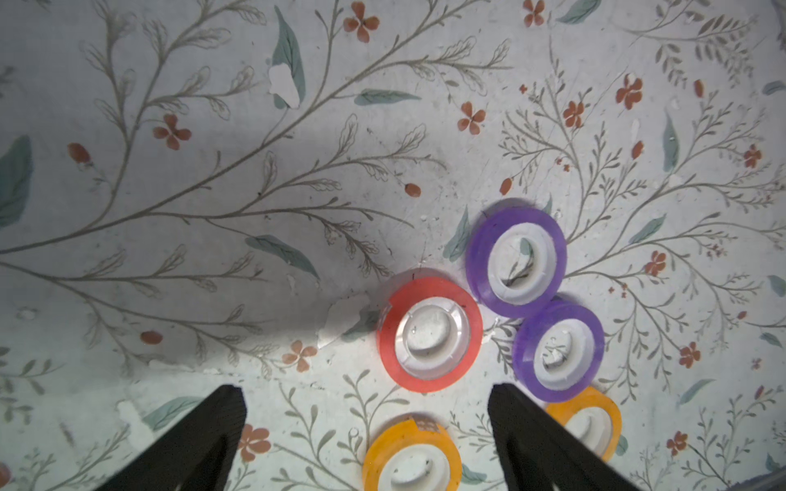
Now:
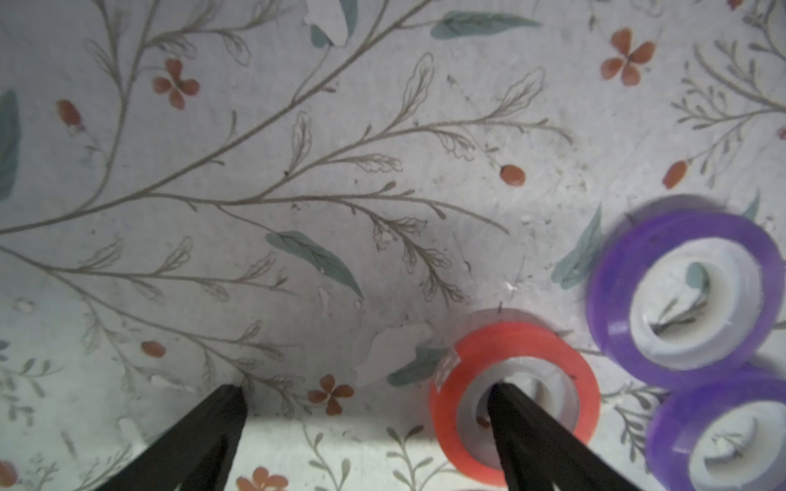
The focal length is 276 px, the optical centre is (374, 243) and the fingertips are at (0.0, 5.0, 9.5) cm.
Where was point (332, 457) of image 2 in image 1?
[303, 405]
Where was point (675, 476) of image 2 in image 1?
[528, 377]
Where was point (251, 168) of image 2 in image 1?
[232, 191]
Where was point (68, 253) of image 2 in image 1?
[74, 264]
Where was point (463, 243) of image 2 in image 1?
[385, 236]
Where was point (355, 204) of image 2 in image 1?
[310, 213]
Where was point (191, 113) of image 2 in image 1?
[184, 152]
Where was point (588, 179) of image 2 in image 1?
[458, 191]
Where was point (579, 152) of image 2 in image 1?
[451, 174]
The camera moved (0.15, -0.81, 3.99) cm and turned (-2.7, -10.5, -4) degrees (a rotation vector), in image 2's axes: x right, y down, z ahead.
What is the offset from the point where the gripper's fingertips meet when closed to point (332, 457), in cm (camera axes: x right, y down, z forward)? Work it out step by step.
Match in image 1: (303, 405)
Lens distortion: small
With the camera's turn undone = (303, 405) rotated by (2.7, 10.5, 4) degrees = (346, 380)
Parallax in y = 380 - 457 = -77 px
Pixels from centre = 380 - 243 = 137 px
Depth = (focal length × move down - pixels from centre × move ahead) / parallax = (276 × (-0.81) - 137 × 3.99) / (-77) = (-223.56 - 546.63) / (-77) = -770.19 / (-77) = 10.0 cm
Right of the camera ≈ -1.5 cm
Down from the camera ≈ 7.3 cm
From the fingertips = (right, down, depth) - fingertips = (-1.5, 7.3, 10.0) - (0.0, 5.0, 9.5) = (-1.5, 2.3, 0.5) cm
Between the fingers? no
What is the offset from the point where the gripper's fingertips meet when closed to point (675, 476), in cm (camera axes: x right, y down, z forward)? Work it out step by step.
Match in image 1: (528, 377)
Lens distortion: small
With the camera's turn undone = (528, 377) rotated by (2.7, 10.5, 4) degrees = (587, 390)
Parallax in x = 587 - 675 = -88 px
Pixels from centre = 587 - 374 = 213 px
Depth = (focal length × move right - pixels from centre × move ahead) / parallax = (276 × 0.15 - 213 × 3.99) / (-88) = (41.4 - 849.87) / (-88) = -808.47 / (-88) = 9.2 cm
Right of the camera ≈ 10.1 cm
Down from the camera ≈ 7.3 cm
From the fingertips = (right, down, depth) - fingertips = (10.1, 7.3, 9.2) - (0.0, 5.0, 9.5) = (10.1, 2.3, -0.3) cm
Between the fingers? no
